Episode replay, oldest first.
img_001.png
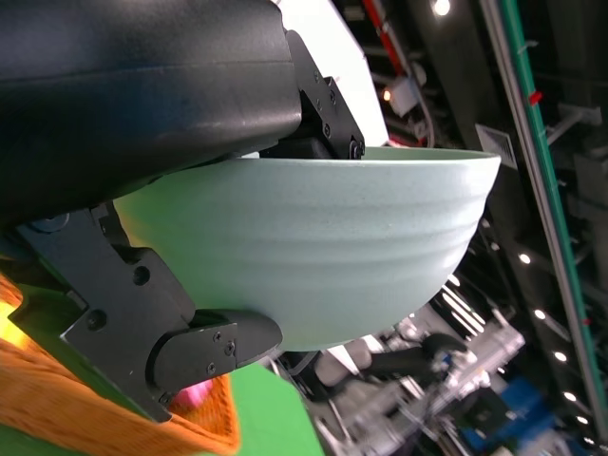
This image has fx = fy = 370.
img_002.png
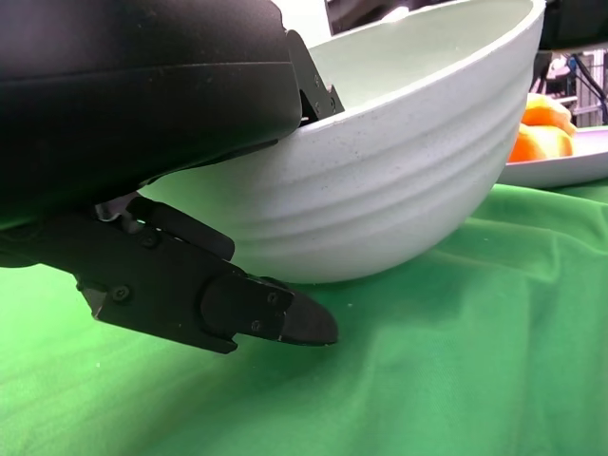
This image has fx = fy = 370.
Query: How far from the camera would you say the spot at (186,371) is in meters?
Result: 0.13 m.
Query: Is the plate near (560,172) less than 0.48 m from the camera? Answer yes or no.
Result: Yes.
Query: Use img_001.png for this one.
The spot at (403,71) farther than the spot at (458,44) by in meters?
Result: 1.21 m.
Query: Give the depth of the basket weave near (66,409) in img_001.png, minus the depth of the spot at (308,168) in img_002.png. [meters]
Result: 0.16 m.
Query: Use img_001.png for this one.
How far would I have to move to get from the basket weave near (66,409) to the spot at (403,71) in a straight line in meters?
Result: 5.52 m.
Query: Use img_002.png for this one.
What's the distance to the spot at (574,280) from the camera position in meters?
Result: 0.15 m.
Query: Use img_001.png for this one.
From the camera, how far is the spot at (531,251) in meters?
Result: 5.05 m.
